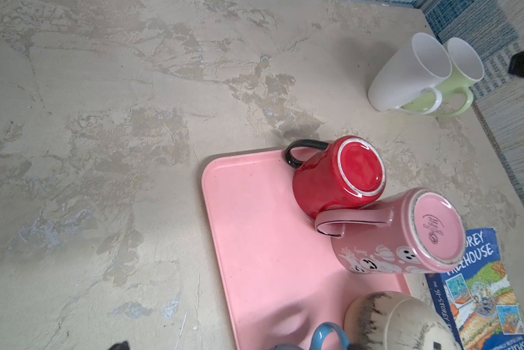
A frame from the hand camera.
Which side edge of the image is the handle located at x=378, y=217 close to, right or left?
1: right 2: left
1
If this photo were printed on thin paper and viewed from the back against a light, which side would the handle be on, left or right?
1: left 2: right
1
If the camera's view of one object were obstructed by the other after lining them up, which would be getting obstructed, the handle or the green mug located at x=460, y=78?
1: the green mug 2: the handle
1
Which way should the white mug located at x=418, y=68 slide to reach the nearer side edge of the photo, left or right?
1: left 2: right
2
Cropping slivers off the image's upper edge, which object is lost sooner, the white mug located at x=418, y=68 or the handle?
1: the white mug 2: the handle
1
